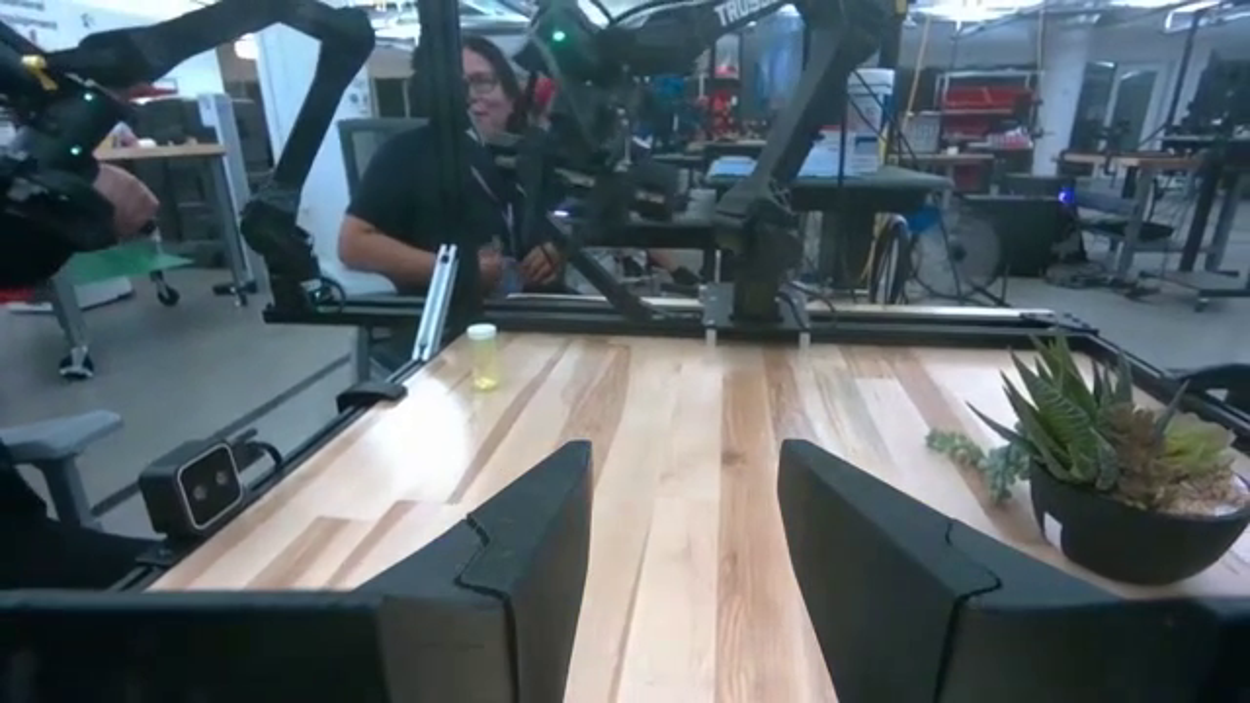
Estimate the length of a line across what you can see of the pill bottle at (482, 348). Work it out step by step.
Real span ≈ 6.5 cm
Edge pixels: (481, 324), (484, 389)
Span in pixels = sqrt((484 - 481)^2 + (389 - 324)^2) = 65 px
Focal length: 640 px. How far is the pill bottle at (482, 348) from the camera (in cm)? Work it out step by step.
Depth = focal length * real span / span in pixels = 640 * 6.5 / 65 = 64.0 cm
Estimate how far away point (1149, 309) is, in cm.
334.9
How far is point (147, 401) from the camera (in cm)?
269.6
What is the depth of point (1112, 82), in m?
3.624
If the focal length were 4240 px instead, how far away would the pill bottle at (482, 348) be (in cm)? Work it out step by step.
Depth = focal length * real span / span in pixels = 4240 * 6.5 / 65 = 424.0 cm
